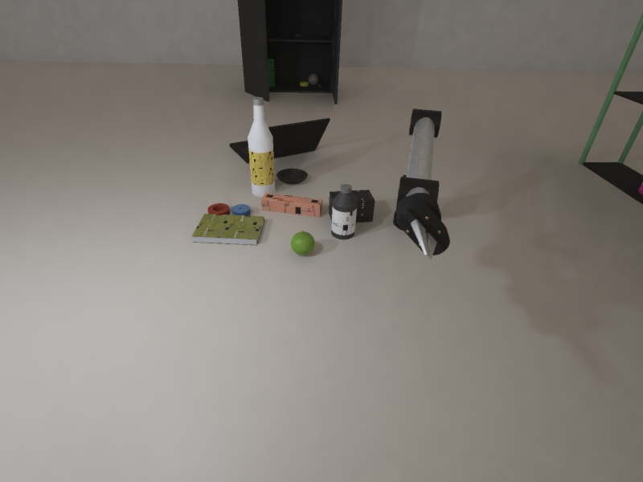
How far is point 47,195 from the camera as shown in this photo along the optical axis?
4.024 ft

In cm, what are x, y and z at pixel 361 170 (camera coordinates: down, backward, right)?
(-26.4, -145.3, 14.9)

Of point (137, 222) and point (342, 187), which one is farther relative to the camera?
point (137, 222)

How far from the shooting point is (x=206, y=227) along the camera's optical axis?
1063mm

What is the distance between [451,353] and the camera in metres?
0.76

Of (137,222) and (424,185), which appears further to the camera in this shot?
(137,222)

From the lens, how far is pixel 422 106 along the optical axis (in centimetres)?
220.5

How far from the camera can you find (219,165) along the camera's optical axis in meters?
1.46

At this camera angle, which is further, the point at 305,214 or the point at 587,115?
the point at 587,115

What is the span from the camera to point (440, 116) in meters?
1.02

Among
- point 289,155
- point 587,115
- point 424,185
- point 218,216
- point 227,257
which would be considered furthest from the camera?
point 587,115

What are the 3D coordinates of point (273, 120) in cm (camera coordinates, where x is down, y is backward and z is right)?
(-60.0, -192.2, -23.7)

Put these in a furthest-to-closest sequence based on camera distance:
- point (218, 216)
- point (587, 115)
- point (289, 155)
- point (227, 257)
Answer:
point (587, 115)
point (289, 155)
point (218, 216)
point (227, 257)

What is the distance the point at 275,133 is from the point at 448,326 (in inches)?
35.53

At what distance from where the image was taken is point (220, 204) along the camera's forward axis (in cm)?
117.4

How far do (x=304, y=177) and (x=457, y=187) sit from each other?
53.9 cm

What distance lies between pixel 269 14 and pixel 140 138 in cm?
123.1

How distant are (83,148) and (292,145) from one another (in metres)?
0.85

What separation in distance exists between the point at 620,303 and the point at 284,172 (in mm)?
1029

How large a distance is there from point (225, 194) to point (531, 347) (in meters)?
0.95

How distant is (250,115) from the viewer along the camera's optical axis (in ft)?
6.48

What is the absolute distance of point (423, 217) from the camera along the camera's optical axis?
64.5cm

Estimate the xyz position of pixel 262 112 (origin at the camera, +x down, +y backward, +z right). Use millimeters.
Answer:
(-376, -1136, -173)
